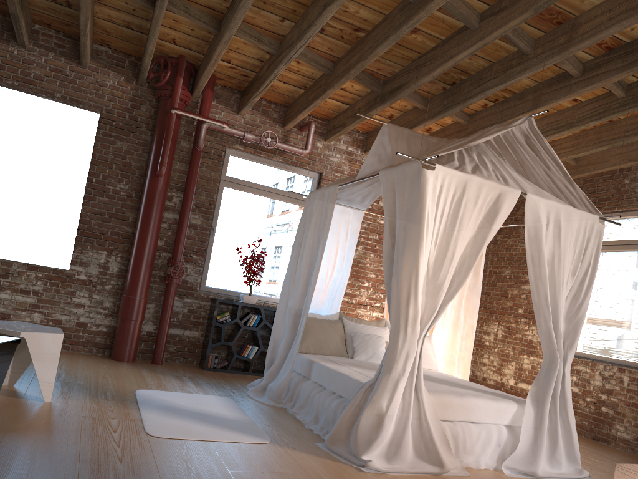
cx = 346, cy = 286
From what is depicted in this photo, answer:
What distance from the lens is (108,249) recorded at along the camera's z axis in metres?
6.17

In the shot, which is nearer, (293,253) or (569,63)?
(569,63)

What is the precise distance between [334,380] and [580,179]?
4.59m

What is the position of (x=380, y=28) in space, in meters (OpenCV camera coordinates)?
(0.28, -2.22, 4.73)

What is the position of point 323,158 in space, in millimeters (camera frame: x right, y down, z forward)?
(-305, -1691, 7212)

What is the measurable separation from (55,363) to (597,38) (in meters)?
4.58

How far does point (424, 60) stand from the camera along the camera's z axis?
203 inches

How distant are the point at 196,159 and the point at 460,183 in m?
3.56

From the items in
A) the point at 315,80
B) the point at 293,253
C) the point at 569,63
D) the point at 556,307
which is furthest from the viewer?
the point at 315,80

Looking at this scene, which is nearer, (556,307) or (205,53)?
(556,307)

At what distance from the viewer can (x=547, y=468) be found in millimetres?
4266

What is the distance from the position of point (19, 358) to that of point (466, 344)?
4152 millimetres

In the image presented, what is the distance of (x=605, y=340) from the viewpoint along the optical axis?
6445mm

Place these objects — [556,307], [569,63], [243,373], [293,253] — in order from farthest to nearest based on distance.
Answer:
[243,373] > [293,253] > [569,63] > [556,307]

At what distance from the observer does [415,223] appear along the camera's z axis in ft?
12.4

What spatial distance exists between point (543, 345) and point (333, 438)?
188cm

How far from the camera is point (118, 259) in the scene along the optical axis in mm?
6223

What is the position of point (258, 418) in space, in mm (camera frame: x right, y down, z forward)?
(-710, 1067, 4456)

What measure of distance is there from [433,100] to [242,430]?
13.4 ft

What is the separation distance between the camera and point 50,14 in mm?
5525

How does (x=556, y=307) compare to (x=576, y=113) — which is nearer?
(x=556, y=307)

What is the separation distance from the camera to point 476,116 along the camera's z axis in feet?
20.5

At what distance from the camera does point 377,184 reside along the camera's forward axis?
570 cm
